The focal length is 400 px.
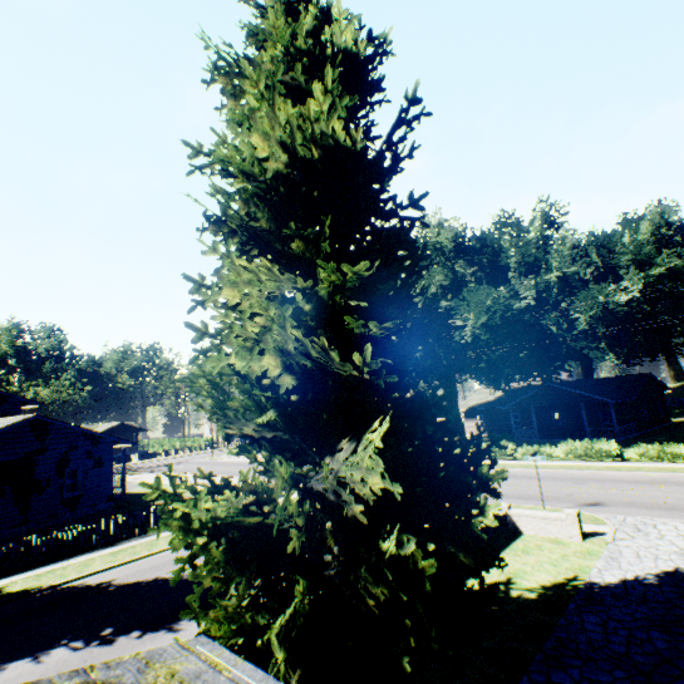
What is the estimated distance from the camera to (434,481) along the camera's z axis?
6.72 m

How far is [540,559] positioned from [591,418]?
3558 cm

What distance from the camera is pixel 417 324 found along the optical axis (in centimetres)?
842

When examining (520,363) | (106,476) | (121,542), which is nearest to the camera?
(121,542)

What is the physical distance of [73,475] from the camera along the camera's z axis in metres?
27.4

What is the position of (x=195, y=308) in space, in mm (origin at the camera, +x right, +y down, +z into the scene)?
(-3168, -751, 8634)

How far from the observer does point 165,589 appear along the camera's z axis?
1398 cm

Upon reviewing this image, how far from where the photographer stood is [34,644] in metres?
11.2

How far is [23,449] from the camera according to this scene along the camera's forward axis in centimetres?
2164

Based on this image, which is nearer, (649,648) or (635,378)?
(649,648)

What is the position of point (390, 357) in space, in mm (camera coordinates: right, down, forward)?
(1032, 297, 8492)

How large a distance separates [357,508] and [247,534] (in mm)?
2136

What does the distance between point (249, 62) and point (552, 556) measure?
649 inches

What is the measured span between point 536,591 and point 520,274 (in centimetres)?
3003

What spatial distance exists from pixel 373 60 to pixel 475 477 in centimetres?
942

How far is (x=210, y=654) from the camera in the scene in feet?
11.6

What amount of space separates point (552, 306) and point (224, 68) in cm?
3508

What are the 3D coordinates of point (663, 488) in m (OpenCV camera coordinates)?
(15.72, 7.13, 20.02)

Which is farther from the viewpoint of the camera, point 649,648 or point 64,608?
point 64,608

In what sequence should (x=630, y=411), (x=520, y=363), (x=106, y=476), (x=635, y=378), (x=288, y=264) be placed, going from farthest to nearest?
(x=635, y=378) → (x=630, y=411) → (x=520, y=363) → (x=106, y=476) → (x=288, y=264)

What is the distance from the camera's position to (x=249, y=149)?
7.95 metres

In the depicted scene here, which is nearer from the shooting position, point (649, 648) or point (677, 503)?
point (649, 648)

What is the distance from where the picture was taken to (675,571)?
38.2ft
